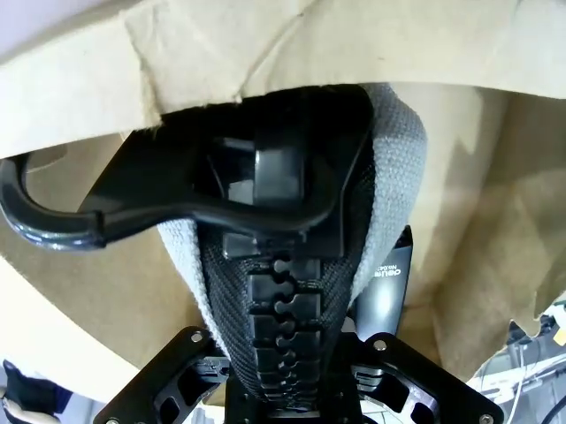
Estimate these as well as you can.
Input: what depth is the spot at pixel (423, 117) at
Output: 12.4 centimetres
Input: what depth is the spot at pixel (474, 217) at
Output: 15.8 centimetres
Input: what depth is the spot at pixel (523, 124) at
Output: 10.4 centimetres
